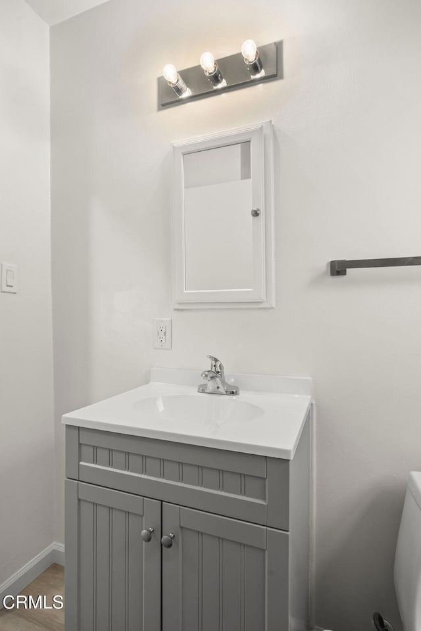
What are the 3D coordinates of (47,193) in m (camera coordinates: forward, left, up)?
(1.67, 0.75, 0.56)

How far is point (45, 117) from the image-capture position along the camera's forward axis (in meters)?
1.65

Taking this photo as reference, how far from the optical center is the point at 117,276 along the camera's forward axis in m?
1.54

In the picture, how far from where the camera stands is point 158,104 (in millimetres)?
1467

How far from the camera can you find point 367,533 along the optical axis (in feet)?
3.84

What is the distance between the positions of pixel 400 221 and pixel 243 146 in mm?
604

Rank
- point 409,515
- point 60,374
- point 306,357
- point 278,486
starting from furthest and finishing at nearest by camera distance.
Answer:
point 60,374, point 306,357, point 409,515, point 278,486

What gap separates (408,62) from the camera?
1.13 meters

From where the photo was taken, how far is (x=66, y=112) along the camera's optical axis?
1646 millimetres

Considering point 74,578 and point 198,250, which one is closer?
point 74,578

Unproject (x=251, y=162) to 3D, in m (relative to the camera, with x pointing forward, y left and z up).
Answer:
(1.30, -0.15, 0.55)

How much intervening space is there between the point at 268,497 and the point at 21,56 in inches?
75.1

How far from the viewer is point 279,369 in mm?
1289

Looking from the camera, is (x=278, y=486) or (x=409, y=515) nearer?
(x=278, y=486)

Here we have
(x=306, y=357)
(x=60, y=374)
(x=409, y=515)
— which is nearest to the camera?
(x=409, y=515)

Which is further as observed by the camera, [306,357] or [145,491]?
[306,357]

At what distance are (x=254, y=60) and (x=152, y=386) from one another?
48.3 inches

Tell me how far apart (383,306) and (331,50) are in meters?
0.87

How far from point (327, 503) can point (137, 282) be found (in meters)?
1.08

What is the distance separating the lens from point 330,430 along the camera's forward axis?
122cm

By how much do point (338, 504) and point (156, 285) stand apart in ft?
3.36

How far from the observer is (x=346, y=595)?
1188 millimetres

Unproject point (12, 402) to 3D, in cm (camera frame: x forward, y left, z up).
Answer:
(149, 81, -36)
